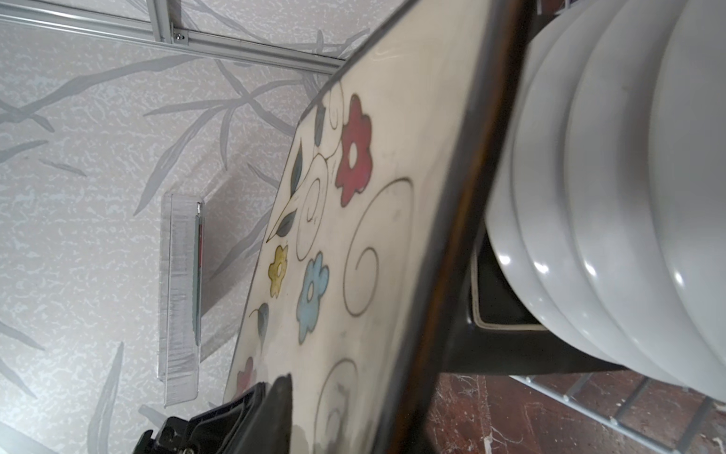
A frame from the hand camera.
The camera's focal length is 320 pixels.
Q1. How far into the scene is point x=82, y=121, counting from the camera? Round it.
A1. 21 in

Q2. What's the distance to point x=317, y=421 from the camera position? Round it.
A2. 4 in

Q3. Please determine how far apart point x=10, y=400 and point x=233, y=419 are. Round it.
A3. 26 in

Q4. From this vantage point, how far off is point x=230, y=206? Round it.
A4. 27 in

Q5. What's the z-distance of point x=233, y=419 from the camera? Round it.
A5. 7 in

